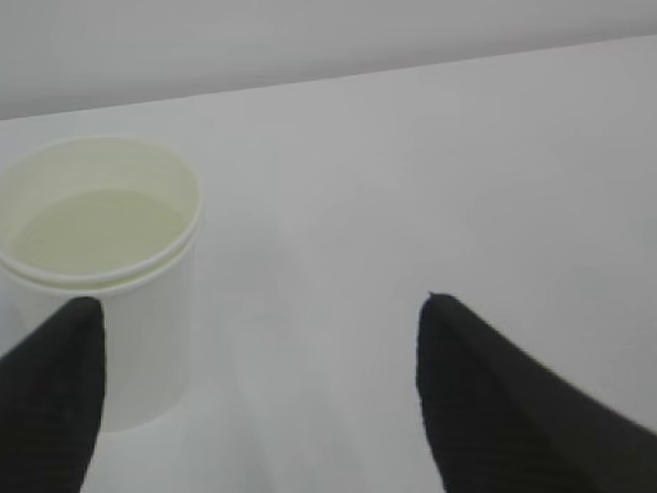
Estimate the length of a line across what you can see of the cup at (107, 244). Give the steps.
Actual span ~ 10.2 cm
Endpoints: (53, 144), (184, 385)
Span in pixels = sqrt((184 - 53)**2 + (385 - 144)**2) = 274 px
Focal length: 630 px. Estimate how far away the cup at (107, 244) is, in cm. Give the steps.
Distance = focal length * actual span / span in pixels = 630 * 10.2 / 274 = 23.5 cm
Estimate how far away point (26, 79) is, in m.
0.417
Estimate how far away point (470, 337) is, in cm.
9.9
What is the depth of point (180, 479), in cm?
21.2
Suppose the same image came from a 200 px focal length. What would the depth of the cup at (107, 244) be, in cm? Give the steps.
Distance = focal length * actual span / span in pixels = 200 * 10.2 / 274 = 7.4 cm
